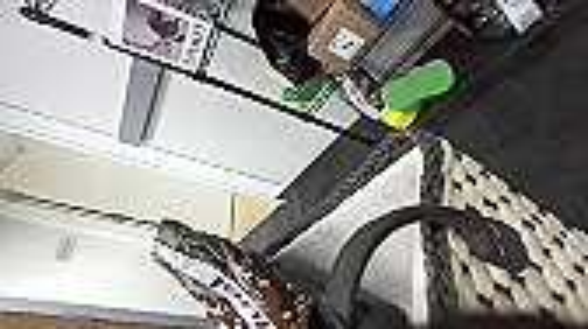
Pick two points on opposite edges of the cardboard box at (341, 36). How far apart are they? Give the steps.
Physical size ≈ 13.0 cm
Edge pixels: (323, 22), (359, 50)
Apparent size = √((359 - 323)² + (50 - 22)²) = 46 px
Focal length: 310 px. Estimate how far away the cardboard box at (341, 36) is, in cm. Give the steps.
Depth = focal length · physical size / apparent size = 310 · 13.0 / 46 = 87.6 cm
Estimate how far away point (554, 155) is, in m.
0.903
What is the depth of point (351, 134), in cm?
123.2
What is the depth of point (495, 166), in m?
1.052
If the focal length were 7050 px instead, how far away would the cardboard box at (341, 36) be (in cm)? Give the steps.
Depth = focal length · physical size / apparent size = 7050 · 13.0 / 46 = 1992.4 cm
